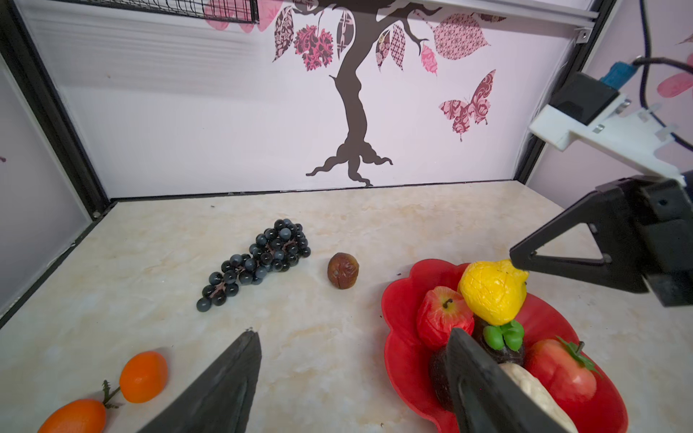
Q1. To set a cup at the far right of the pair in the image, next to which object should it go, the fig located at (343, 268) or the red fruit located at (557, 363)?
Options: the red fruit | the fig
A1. the red fruit

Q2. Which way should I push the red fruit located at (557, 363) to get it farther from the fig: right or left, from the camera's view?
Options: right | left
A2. right

